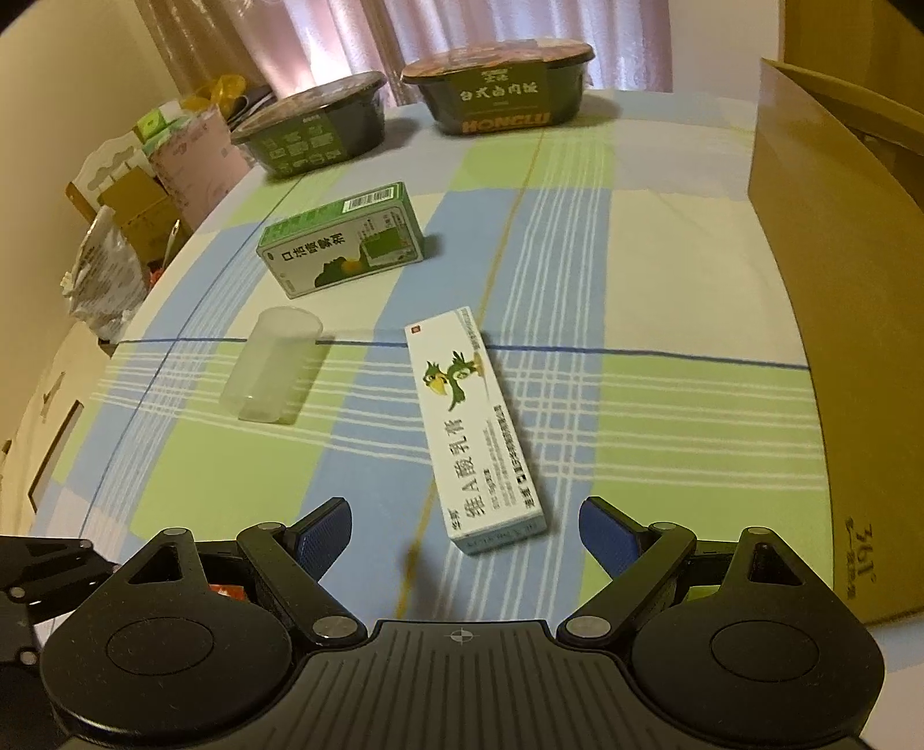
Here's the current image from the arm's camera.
**Question:** At a 90mm opening, is the white ointment box at column 474, row 427 too wide for the gripper fingers? Return a boolean.
**Answer:** false

**Question:** Which way must the white ointment box at column 474, row 427 move to reach the cup, left or right?
**Answer:** left

